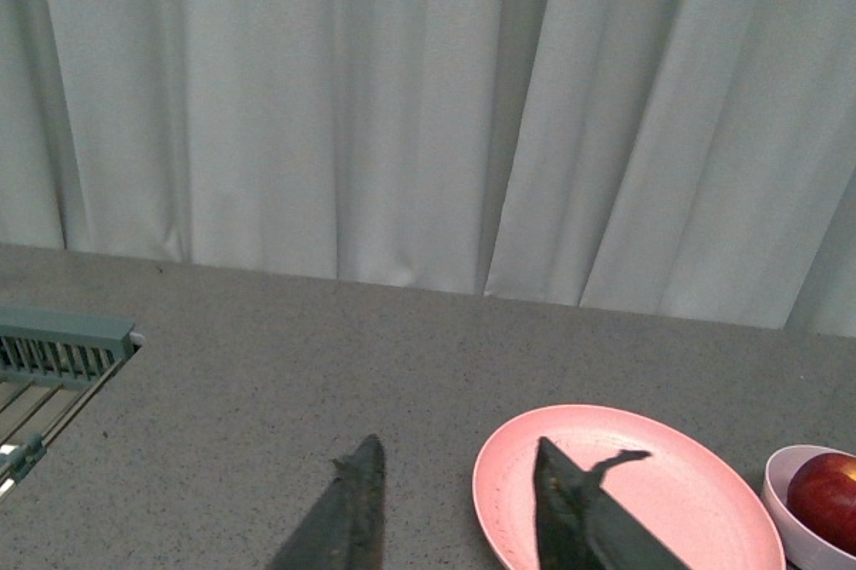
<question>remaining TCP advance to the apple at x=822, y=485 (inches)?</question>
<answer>9 inches.</answer>
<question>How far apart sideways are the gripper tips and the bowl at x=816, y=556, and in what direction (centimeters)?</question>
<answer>Right by 29 centimeters.</answer>
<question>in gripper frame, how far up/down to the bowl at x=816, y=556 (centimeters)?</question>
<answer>Down by 27 centimeters.</answer>
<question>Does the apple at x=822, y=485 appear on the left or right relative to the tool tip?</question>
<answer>Right.</answer>
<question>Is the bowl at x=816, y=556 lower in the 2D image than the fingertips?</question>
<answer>Yes.</answer>
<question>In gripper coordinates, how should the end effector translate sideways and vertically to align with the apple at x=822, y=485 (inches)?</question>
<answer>Right by 12 inches, down by 9 inches.</answer>
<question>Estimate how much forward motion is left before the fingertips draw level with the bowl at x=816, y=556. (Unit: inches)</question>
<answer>8 inches.</answer>
